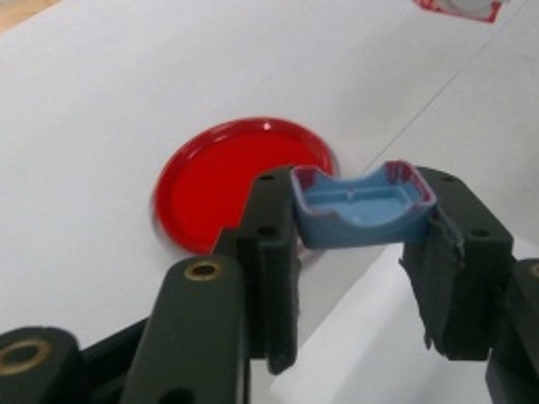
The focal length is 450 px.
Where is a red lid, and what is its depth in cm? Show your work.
Location: (246, 147)
Edge pixels: (159, 222), (305, 128)
Span in pixels = sqrt((305 - 159)^2 + (222 - 128)^2) = 174 px
Actual span ≈ 7.3 cm
Distance = focal length * actual span / span in pixels = 450 * 7.3 / 174 = 18.9 cm
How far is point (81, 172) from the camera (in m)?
0.222
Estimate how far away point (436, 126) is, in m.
0.210
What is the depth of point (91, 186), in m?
0.215
